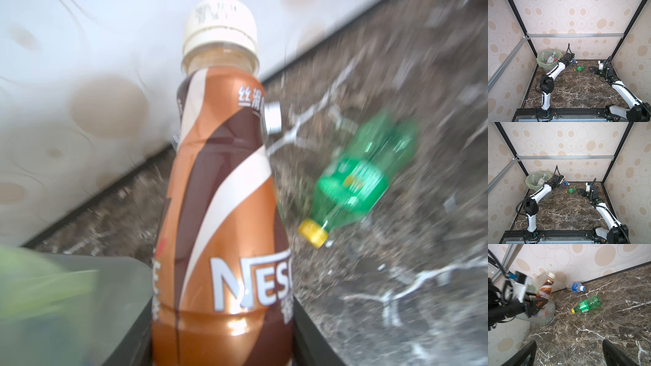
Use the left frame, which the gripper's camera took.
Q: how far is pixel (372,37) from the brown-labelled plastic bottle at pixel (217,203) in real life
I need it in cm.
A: 40.8
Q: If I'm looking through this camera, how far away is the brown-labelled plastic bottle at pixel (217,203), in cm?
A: 5.9
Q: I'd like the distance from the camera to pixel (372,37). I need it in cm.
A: 33.9
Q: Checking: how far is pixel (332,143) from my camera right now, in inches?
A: 12.0
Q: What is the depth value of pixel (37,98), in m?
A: 0.225
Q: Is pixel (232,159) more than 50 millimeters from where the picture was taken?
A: yes
